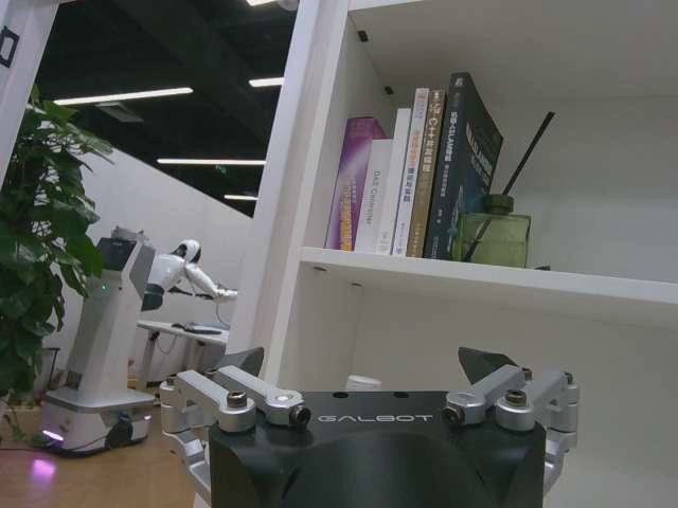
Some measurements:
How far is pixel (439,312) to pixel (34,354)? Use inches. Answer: 76.5 in
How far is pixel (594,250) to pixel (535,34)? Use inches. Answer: 12.1 in
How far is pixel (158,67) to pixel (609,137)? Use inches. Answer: 211.6 in
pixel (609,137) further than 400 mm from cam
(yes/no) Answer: Yes
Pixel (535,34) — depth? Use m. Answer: 0.529 m
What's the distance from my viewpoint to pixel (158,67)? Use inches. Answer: 192.2 in
